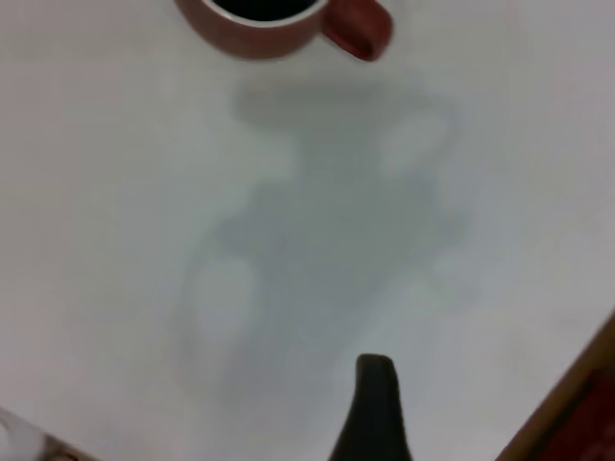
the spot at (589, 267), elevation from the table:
0.0 cm.
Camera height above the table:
37.0 cm.
